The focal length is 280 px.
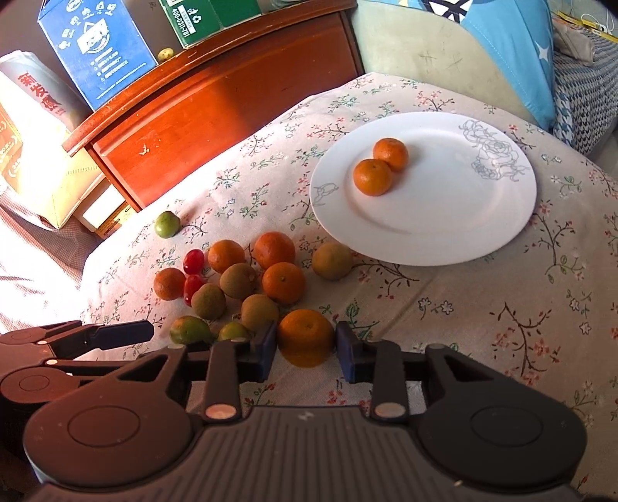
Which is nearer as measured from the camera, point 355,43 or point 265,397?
point 265,397

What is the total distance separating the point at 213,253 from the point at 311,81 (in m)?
0.34

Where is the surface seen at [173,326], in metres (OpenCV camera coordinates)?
(-0.100, 0.051, 0.200)

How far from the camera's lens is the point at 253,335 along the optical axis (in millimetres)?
188

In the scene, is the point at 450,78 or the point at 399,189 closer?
the point at 399,189

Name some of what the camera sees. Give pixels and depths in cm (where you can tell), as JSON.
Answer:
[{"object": "blue cushion", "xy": [510, 46]}, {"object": "sofa", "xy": [425, 58], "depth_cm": 30.1}]

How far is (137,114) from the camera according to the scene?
0.31m

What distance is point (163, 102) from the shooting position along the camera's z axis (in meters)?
0.32

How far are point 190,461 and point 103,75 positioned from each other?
0.52m

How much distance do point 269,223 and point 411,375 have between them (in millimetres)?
209

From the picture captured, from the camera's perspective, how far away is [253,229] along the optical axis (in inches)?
10.70

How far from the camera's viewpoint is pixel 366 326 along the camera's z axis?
0.18 meters

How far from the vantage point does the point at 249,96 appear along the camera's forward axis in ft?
1.23

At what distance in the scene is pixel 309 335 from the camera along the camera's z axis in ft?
0.42

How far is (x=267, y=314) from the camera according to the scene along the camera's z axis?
18.7cm

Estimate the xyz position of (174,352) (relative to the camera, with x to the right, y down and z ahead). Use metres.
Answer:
(-0.042, 0.030, 0.083)

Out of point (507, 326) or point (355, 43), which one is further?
point (355, 43)

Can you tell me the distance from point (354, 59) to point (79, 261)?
658 millimetres
